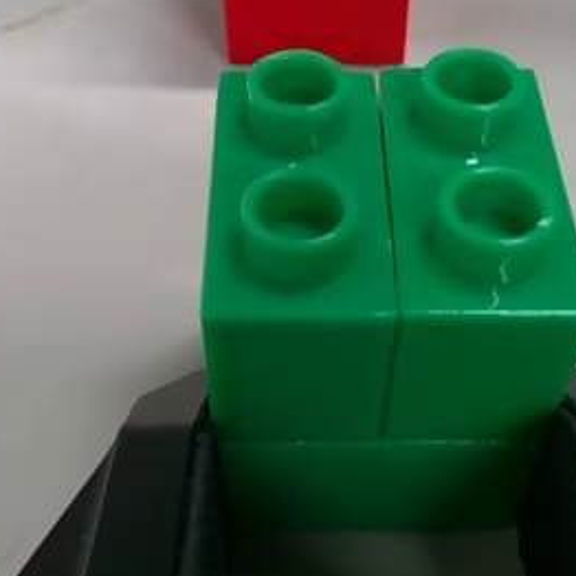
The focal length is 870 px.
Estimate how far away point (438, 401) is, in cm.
8.1
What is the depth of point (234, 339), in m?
0.075
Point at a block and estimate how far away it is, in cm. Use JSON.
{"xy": [491, 267], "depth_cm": 7.3}
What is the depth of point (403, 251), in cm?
7.7
